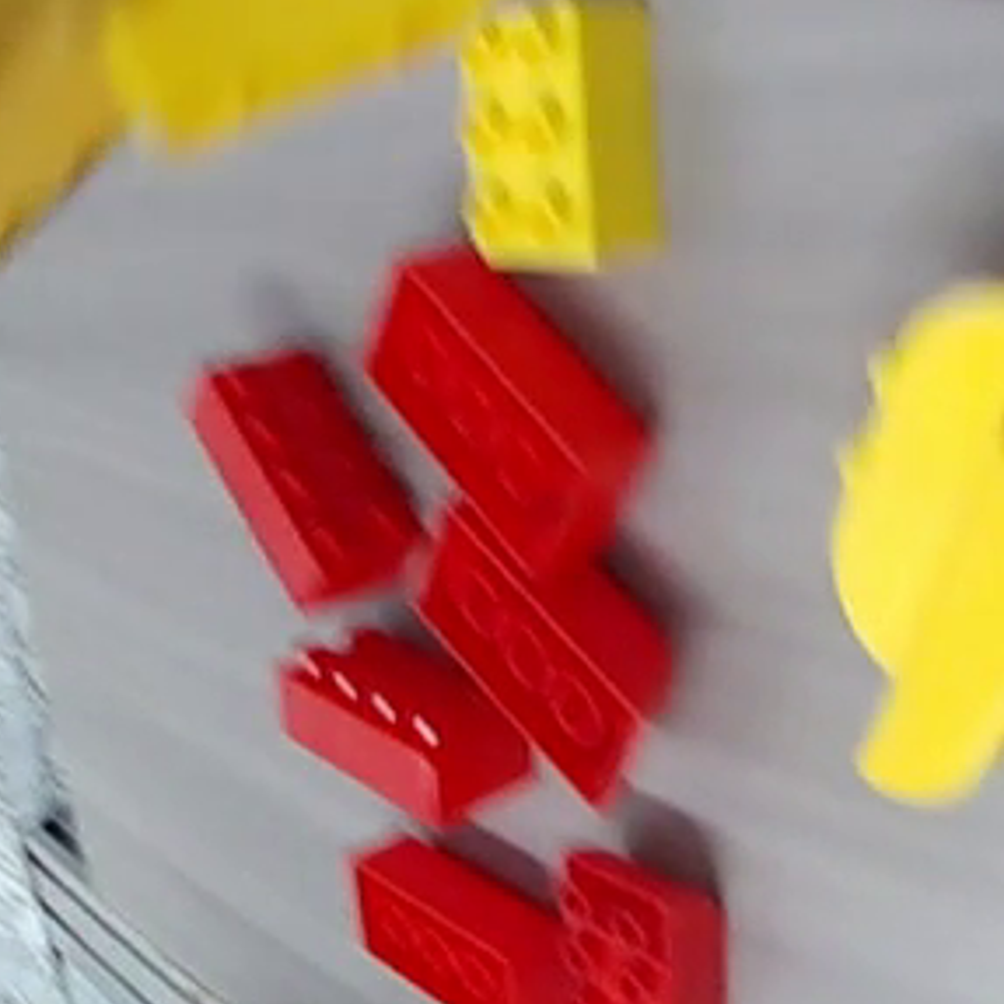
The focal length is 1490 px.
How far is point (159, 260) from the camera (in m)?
0.413
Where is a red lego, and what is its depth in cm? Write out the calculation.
Position in the image: (488, 386)
Endpoints: (389, 288), (610, 523)
Size in pixels = sqrt((610 - 389)^2 + (523 - 288)^2) = 323 px
Actual size: about 6.7 cm
Depth = focal length * actual size / size in pixels = 1490 * 6.7 / 323 = 30.9 cm
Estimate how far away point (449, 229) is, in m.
0.317
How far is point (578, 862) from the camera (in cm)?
31.1
